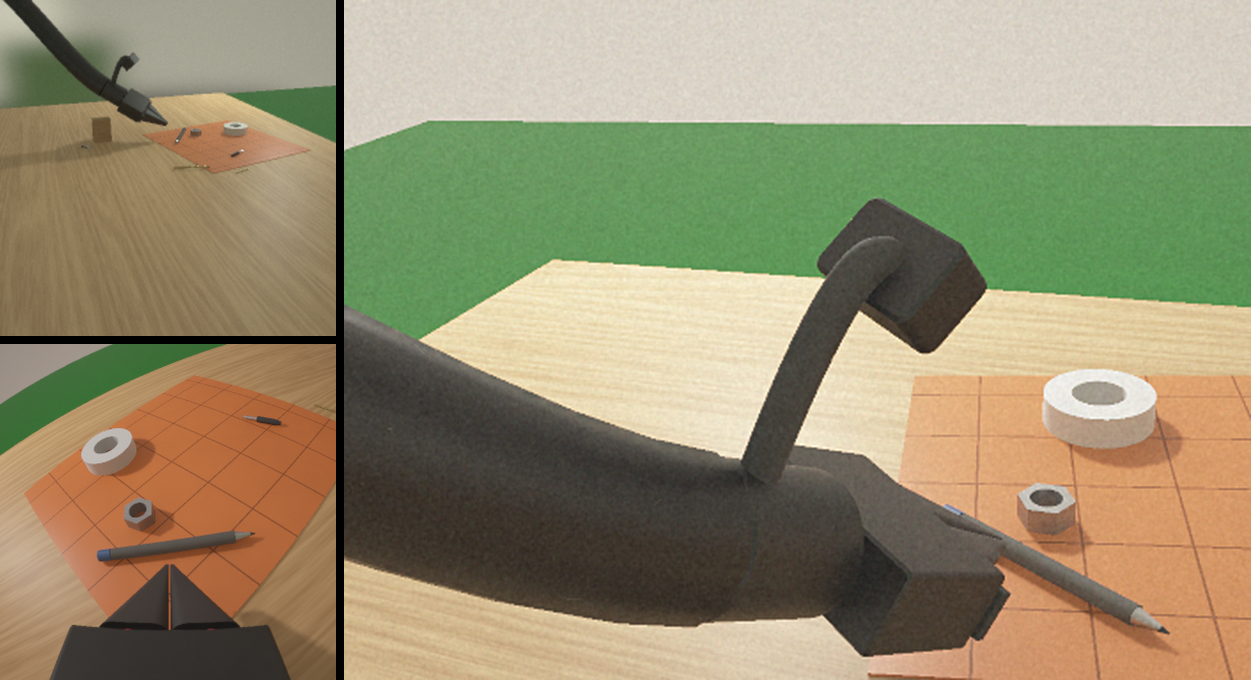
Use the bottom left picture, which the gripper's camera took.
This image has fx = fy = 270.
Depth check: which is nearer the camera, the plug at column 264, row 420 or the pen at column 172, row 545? The pen sits closer.
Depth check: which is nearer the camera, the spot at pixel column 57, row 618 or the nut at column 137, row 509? The spot at pixel column 57, row 618 sits closer.
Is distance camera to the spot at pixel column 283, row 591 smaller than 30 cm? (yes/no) Yes
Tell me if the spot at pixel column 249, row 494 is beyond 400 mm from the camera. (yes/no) No
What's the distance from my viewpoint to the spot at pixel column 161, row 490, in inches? About 10.3 in from the camera.
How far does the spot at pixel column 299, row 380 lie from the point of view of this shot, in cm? About 34.7 cm from the camera.
